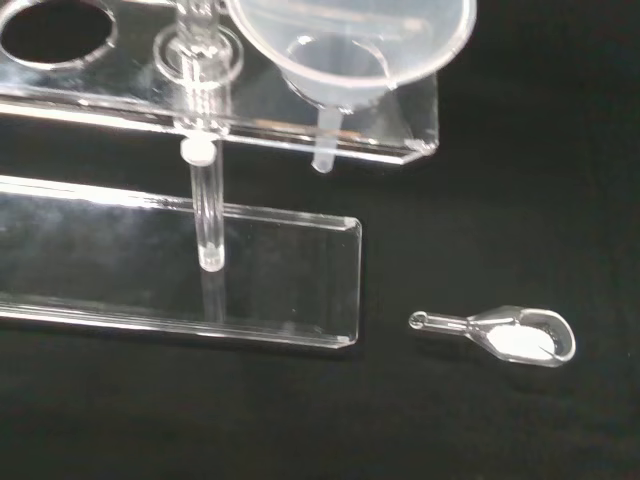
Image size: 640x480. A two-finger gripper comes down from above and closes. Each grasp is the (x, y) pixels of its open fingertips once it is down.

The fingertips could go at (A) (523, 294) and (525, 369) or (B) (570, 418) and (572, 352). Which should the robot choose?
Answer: A

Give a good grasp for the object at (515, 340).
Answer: [[512, 362], [515, 300]]

